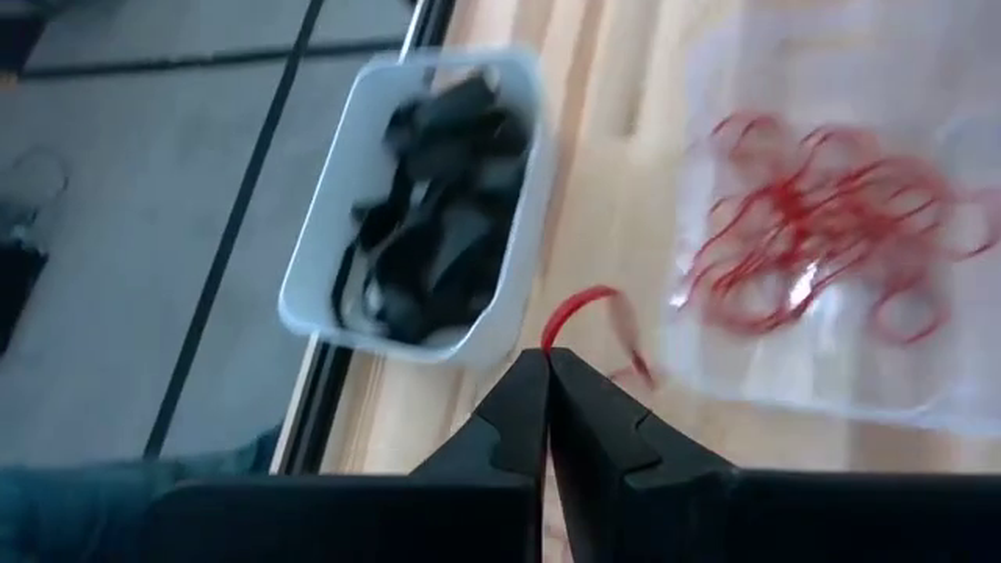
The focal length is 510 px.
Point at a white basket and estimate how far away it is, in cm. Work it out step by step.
Location: (391, 80)
Edge pixels: (324, 170), (542, 226)
Apparent span = √((542 - 324)² + (226 - 170)²) = 225 px
Physical span ≈ 15.1 cm
Distance = focal length · physical span / apparent span = 510 · 15.1 / 225 = 34.2 cm
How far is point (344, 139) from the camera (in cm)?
34.7
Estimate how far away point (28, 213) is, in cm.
234.9
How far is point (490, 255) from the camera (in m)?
0.314
